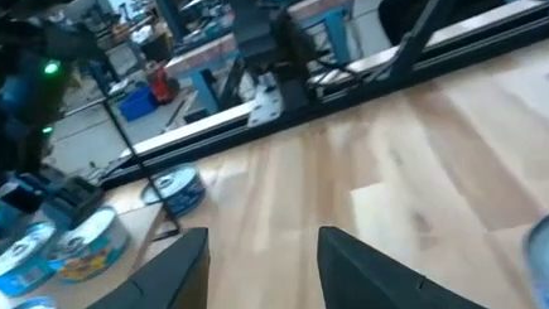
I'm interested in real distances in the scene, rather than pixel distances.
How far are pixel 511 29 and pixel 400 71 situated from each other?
0.470 ft

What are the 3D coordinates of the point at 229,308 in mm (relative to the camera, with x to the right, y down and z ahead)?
(-39, 131, 339)

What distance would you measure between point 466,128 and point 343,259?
1.311 ft

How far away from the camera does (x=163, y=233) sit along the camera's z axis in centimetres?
48.4

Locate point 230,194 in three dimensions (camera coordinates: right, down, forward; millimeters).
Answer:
(-57, 51, 510)

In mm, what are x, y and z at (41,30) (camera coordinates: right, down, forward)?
(-178, -95, 299)

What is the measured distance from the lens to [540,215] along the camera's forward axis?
1.014 ft

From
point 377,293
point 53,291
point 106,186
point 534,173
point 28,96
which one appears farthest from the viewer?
point 106,186

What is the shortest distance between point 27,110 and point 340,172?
31.3 centimetres

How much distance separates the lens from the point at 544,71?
479 millimetres

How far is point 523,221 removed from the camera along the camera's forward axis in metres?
0.310

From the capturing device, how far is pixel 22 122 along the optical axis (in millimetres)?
311

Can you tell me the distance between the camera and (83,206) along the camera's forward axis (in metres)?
0.350

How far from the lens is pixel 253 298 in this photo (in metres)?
0.339

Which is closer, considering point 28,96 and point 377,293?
point 377,293

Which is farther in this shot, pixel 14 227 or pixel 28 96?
pixel 14 227

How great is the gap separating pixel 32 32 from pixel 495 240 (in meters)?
0.373

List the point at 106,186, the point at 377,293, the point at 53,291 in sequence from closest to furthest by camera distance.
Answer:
the point at 377,293, the point at 53,291, the point at 106,186

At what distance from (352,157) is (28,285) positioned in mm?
377

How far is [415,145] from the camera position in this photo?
0.449 metres

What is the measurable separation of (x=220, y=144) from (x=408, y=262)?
1.264 feet

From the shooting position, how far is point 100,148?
388.9 cm

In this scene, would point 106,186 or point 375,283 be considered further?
point 106,186
